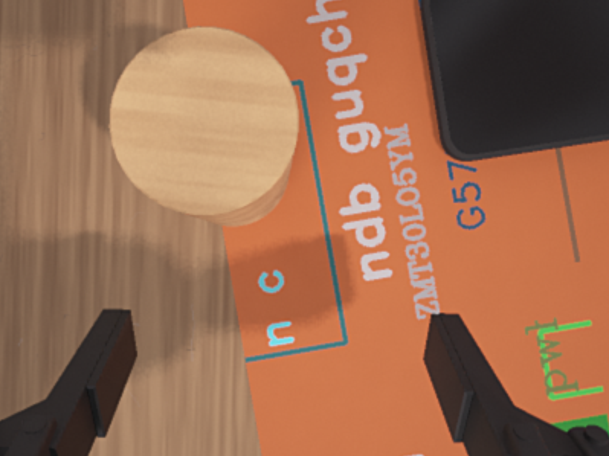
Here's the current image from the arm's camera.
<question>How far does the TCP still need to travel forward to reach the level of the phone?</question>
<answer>about 3.9 inches</answer>
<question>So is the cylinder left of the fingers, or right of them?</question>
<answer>left</answer>
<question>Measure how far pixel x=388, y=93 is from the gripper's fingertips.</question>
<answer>about 4.7 inches</answer>
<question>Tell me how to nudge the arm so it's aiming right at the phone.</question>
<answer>right: 5.1 inches and up: 2.8 inches</answer>
